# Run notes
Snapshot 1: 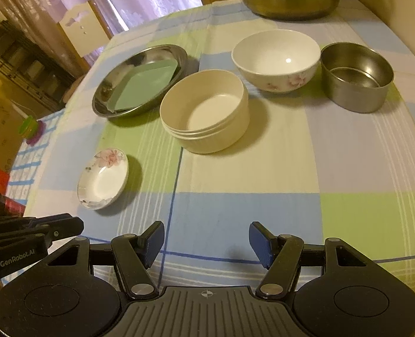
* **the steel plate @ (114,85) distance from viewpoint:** 440 millimeters
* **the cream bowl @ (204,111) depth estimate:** 331 millimeters
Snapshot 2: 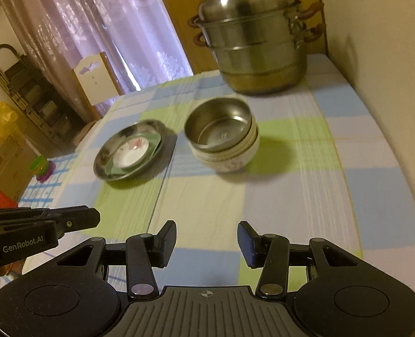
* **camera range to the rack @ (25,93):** 1594 millimeters
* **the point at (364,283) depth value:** 50 millimeters
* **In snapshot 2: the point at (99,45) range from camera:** 1485 millimeters
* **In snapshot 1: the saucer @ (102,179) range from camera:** 327 millimeters
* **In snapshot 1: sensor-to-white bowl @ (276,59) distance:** 297 millimeters
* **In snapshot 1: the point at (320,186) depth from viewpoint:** 221 millimeters
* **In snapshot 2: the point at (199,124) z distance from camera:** 403 millimeters
